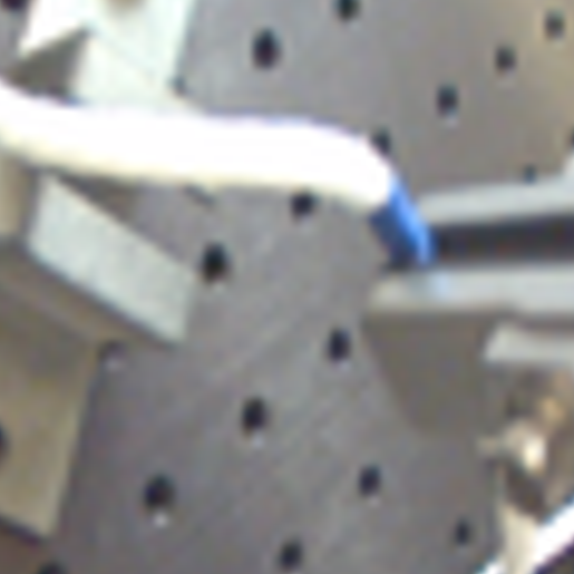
The camera's distance to the spot at pixel 306,569 comes out to 8.2 inches.
Given the spot at pixel 491,131 and the spot at pixel 72,82, the farther one from the lens is the spot at pixel 491,131.
Taking depth into account, the fixture at pixel 43,257 and the spot at pixel 150,510 are 2.4 inches apart.
Taking the fixture at pixel 43,257 as the reference, the spot at pixel 510,43 is farther away by 4.4 inches.
The distance from the camera to the spot at pixel 150,510 is 7.4 inches.
